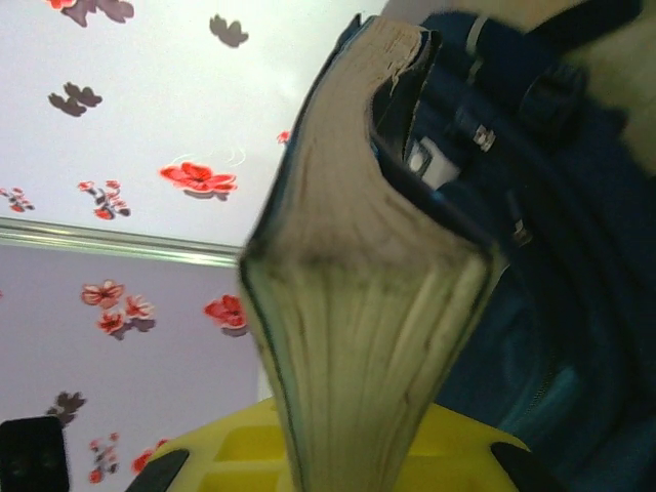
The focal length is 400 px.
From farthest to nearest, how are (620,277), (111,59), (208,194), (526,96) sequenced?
(208,194), (111,59), (526,96), (620,277)

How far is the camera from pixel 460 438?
0.07 meters

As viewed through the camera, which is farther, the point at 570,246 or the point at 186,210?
the point at 186,210

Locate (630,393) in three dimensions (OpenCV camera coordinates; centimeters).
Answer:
(11.6, 5.7, 15.3)

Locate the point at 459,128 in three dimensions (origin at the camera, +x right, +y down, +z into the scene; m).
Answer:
(0.090, -0.082, 0.277)

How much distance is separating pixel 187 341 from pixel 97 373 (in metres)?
0.15

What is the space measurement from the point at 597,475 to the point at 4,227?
2.894 ft

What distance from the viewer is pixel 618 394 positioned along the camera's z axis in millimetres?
156

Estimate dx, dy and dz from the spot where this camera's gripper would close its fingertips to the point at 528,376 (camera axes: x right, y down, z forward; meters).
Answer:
(0.089, 0.023, 0.088)

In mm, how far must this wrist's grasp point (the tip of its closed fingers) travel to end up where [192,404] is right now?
676

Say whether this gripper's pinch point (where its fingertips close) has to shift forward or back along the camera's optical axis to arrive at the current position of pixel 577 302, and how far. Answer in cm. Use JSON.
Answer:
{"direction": "forward", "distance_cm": 8.1}

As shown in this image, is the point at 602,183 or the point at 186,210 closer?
the point at 602,183

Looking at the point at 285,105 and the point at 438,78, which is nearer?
the point at 438,78

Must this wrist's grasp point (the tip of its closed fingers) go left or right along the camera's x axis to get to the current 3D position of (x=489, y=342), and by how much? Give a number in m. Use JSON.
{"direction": "right", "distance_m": 0.080}

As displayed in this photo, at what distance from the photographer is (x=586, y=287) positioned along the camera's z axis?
0.567ft

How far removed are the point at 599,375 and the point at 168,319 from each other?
2.336ft

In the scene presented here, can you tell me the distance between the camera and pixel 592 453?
15.8cm

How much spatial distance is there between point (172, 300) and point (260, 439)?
74.7 centimetres

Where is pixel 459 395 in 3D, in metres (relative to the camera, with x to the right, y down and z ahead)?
(0.071, 0.081, 0.218)

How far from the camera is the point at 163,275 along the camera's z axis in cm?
77.6

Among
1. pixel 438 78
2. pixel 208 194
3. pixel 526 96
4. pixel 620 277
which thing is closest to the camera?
pixel 620 277

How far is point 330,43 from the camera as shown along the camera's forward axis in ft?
1.49

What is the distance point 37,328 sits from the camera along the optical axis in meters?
0.66

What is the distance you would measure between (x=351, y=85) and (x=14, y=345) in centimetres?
79.1

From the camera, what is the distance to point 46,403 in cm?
61.8

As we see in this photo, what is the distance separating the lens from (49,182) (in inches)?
24.92

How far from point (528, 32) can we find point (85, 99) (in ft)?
1.68
